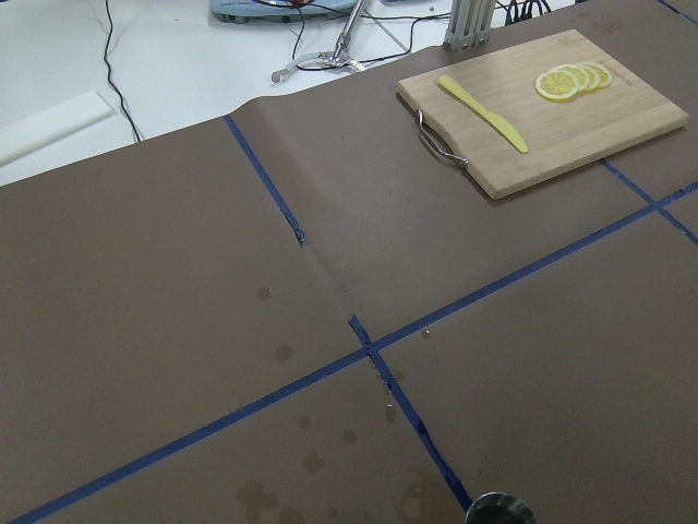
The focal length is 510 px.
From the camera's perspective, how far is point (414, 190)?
2.045 feet

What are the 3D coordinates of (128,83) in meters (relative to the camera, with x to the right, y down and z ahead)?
(-0.395, -0.323, 0.902)

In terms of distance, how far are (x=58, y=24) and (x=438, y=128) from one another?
0.83m

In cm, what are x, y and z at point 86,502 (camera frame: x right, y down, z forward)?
(-21.7, 19.6, 41.6)

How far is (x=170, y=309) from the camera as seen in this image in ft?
1.71

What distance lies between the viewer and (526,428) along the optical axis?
45.8cm

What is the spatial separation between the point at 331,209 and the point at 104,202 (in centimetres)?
27.0

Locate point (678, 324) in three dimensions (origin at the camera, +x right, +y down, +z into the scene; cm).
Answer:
(33.9, 6.2, 52.0)

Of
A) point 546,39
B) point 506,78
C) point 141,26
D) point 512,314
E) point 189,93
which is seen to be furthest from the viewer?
point 141,26

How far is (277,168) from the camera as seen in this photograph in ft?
2.10

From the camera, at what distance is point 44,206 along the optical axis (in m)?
0.60

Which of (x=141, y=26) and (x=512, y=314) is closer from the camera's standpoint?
(x=512, y=314)

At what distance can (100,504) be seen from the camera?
41.6 cm

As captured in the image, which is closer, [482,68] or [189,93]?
[482,68]

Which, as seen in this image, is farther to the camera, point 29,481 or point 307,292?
point 307,292

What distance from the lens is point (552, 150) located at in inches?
25.33

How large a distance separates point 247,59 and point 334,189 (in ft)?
1.54

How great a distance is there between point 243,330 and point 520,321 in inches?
11.11

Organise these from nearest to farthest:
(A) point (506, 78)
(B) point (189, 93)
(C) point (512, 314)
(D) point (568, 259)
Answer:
(C) point (512, 314) → (D) point (568, 259) → (A) point (506, 78) → (B) point (189, 93)

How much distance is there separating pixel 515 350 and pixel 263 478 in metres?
0.27

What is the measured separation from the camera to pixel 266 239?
0.58 metres

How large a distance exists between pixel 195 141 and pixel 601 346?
538mm

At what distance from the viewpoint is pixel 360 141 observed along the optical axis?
0.67 meters
